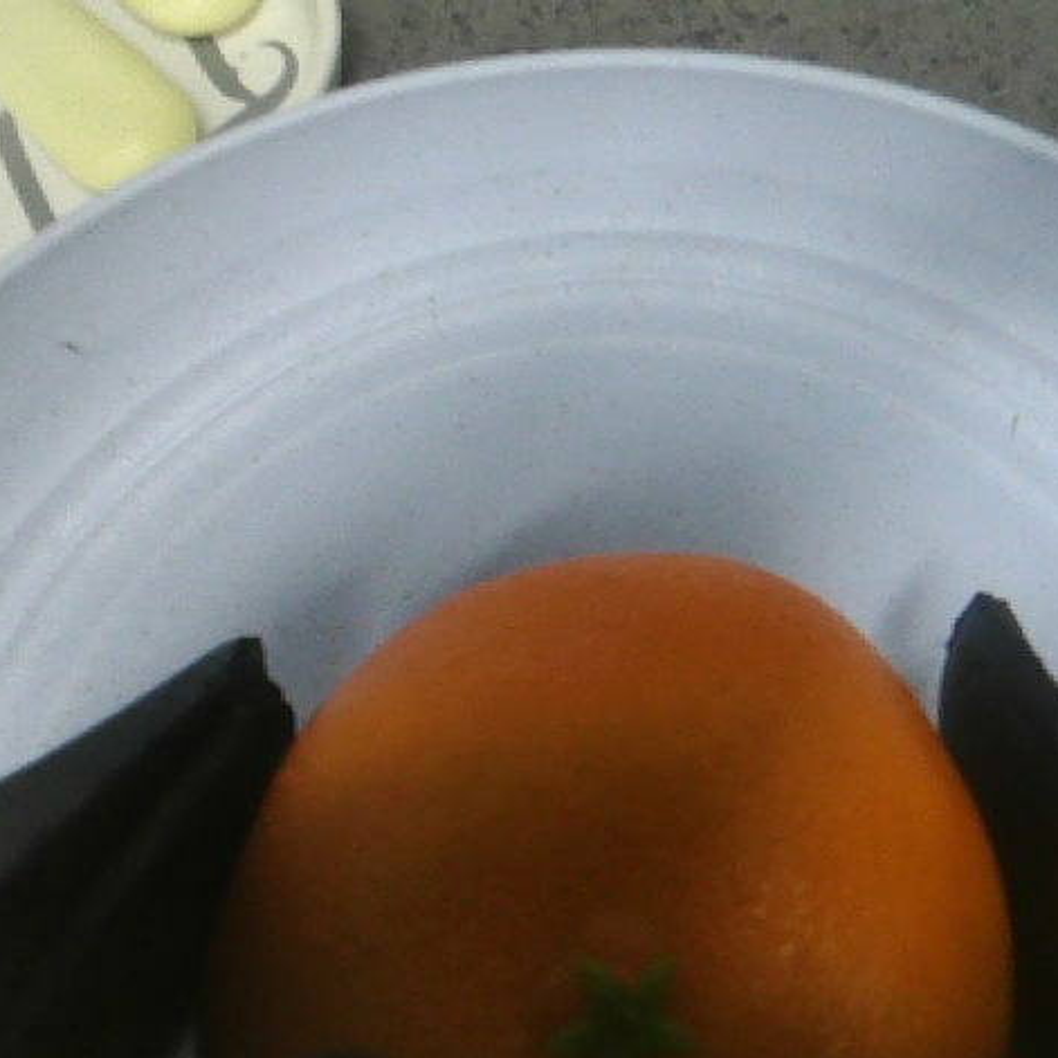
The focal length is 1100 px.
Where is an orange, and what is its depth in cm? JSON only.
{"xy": [636, 773], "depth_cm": 8.3}
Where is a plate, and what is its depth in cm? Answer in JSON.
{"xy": [448, 326], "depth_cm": 16.0}
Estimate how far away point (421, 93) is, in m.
0.146
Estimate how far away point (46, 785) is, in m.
0.078
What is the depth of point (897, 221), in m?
0.154
